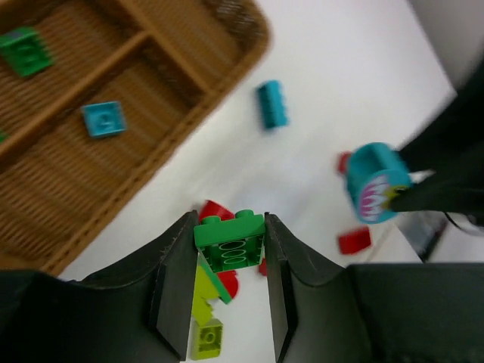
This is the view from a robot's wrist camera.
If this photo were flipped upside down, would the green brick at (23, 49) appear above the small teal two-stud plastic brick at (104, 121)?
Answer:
No.
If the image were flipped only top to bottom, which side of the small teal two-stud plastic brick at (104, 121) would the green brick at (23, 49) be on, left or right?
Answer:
Left.
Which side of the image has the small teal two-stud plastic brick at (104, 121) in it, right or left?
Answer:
Left.
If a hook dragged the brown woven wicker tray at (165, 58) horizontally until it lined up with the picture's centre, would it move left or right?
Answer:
Right.
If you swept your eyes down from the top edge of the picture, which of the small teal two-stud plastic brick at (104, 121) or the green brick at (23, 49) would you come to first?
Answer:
The green brick.
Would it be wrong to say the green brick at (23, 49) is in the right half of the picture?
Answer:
Yes.
